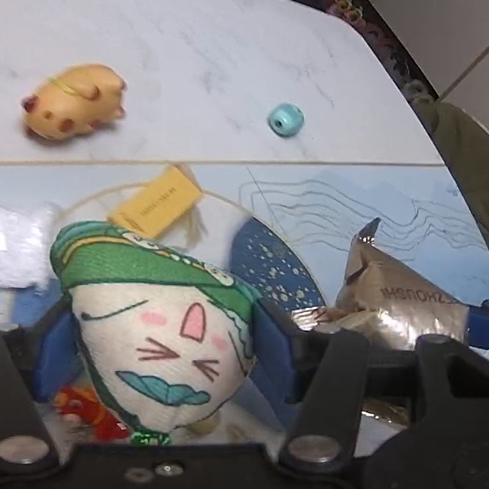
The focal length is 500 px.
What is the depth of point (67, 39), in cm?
42.5
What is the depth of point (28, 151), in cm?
34.5
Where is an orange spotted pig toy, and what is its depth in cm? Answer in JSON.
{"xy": [74, 104], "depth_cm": 33.5}
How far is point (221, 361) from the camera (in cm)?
13.0
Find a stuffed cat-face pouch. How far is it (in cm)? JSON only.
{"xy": [164, 323], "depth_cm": 12.9}
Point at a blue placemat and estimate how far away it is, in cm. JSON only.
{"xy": [313, 203], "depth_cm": 43.3}
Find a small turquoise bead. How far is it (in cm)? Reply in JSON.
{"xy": [285, 120], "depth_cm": 45.4}
